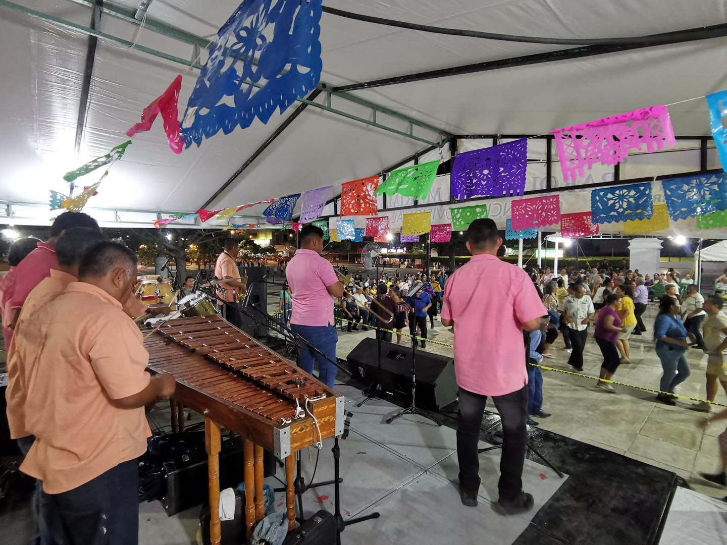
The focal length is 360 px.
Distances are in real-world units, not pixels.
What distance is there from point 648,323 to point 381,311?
9.36 meters

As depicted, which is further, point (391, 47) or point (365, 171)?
point (365, 171)

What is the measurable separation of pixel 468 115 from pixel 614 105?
2.32m

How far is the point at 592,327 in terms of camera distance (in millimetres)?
10828

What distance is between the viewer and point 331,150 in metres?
8.00

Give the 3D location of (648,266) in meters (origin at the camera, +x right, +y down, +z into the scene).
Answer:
(12.83, -0.26, 16.22)

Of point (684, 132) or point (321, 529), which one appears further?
point (684, 132)

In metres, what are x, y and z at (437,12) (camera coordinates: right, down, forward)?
(0.69, -2.42, 3.35)

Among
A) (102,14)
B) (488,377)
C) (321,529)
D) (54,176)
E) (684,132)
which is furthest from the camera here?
(54,176)

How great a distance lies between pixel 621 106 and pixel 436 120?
122 inches

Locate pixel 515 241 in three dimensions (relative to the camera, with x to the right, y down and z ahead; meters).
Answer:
(17.79, -3.64, 42.25)

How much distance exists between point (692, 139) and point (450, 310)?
20.7 ft

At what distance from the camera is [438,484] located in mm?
2984

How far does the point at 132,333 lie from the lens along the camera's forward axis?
1.58 metres

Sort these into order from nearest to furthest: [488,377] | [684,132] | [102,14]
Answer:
[488,377], [102,14], [684,132]

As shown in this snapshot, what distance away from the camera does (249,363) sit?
8.61 feet

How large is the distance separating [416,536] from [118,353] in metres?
2.22

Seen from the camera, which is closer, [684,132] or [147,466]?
[147,466]

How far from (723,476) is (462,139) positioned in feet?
23.7

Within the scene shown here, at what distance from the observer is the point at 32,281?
99.3 inches

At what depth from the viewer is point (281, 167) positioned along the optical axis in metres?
8.44

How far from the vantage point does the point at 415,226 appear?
30.9 feet

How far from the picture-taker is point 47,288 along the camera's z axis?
1.96 metres
